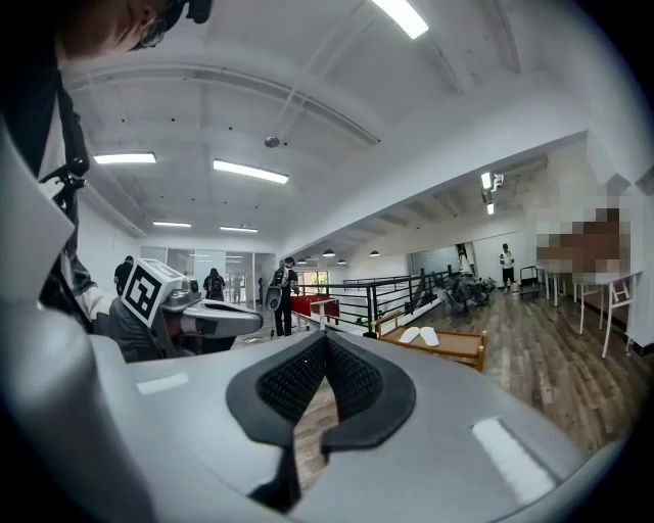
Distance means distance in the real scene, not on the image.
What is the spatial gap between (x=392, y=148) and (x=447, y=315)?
3.757 metres

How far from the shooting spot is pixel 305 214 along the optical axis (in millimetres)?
4633

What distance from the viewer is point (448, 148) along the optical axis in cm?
139.5

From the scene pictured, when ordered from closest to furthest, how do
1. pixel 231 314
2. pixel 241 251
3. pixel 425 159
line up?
pixel 231 314 → pixel 425 159 → pixel 241 251

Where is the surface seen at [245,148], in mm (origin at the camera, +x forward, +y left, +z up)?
(2469, 1613, 2105)

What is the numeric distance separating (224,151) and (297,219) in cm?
299.0

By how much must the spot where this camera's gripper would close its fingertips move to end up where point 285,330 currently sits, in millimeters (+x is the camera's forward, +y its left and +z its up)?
(2634, 802, -1399)

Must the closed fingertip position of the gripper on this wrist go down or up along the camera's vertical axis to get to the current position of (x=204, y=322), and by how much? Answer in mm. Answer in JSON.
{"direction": "down", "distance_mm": 32}

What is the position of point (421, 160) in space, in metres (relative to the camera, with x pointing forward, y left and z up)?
(1.719, -1.282, 1.291)

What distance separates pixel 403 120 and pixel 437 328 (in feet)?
12.190

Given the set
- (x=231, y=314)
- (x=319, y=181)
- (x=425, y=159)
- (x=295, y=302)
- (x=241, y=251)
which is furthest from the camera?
(x=241, y=251)

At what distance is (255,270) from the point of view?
5.772 m

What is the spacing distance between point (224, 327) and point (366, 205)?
2.731 m

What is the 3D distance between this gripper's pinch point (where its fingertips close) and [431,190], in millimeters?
2303

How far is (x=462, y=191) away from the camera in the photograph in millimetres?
3733

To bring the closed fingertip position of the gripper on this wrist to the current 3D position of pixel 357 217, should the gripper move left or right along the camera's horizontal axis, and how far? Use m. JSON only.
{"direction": "right", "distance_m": 0.551}

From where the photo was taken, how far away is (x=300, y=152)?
110.25 inches

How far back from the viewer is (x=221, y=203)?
14.453 feet

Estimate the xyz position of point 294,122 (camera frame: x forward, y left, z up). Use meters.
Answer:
(2.055, 0.544, 2.212)

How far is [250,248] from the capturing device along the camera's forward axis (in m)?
5.706

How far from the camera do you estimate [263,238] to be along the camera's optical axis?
597.5 centimetres

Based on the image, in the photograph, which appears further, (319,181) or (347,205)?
(319,181)

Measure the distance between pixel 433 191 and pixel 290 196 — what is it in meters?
3.891

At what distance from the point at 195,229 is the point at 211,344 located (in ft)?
21.604

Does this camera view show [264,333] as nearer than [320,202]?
Yes

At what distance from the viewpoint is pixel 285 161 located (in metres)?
3.029
